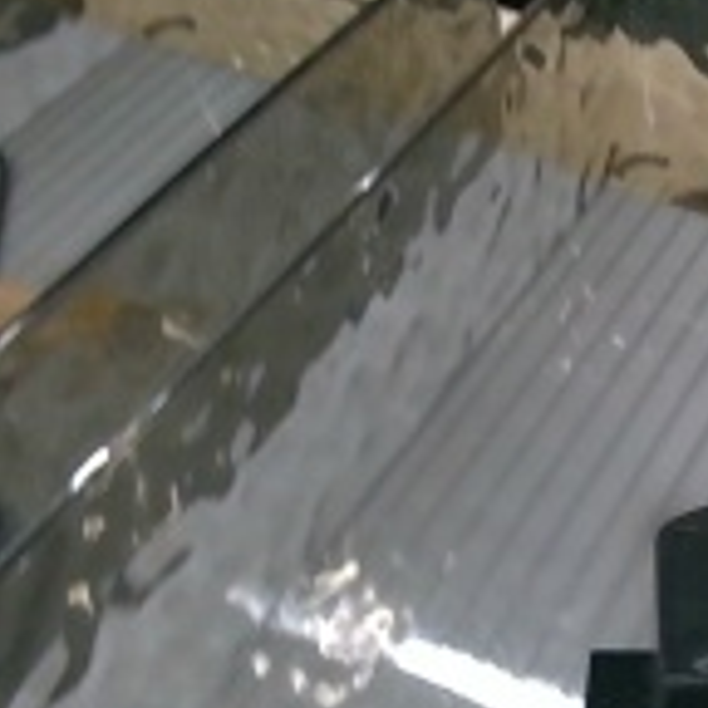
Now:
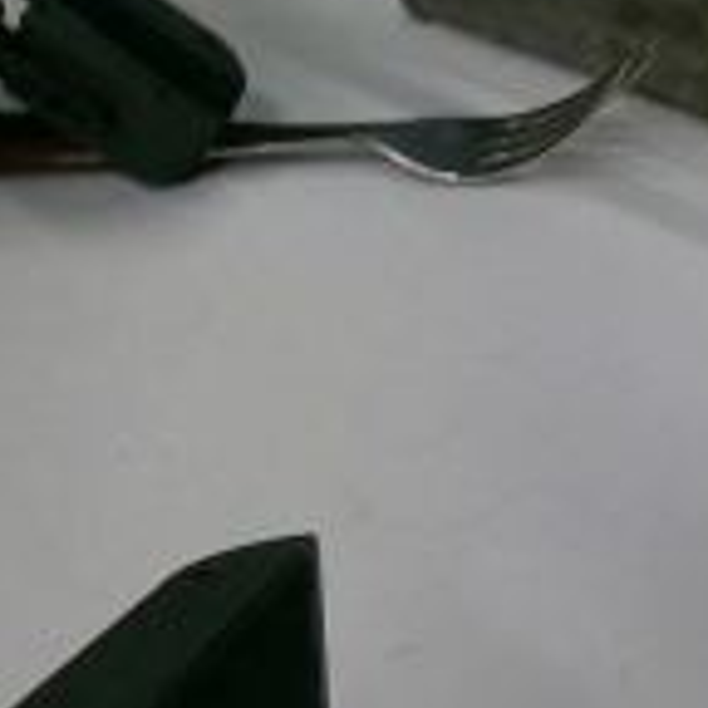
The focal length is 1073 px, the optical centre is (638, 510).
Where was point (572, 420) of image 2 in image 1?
out of view
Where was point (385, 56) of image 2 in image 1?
out of view
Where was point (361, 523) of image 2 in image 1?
out of view
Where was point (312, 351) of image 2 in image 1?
out of view
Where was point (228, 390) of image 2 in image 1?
out of view
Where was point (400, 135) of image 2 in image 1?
out of view
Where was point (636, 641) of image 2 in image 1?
out of view
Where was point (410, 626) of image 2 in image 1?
out of view
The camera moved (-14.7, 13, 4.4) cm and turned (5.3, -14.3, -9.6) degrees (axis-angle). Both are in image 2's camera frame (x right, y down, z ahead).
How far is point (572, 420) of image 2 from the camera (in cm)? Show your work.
In image 1: out of view, so can't triangulate
Estimated depth ≈ 17.9 cm
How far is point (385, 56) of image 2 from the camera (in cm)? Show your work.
In image 1: out of view, so can't triangulate
Estimated depth ≈ 26.7 cm
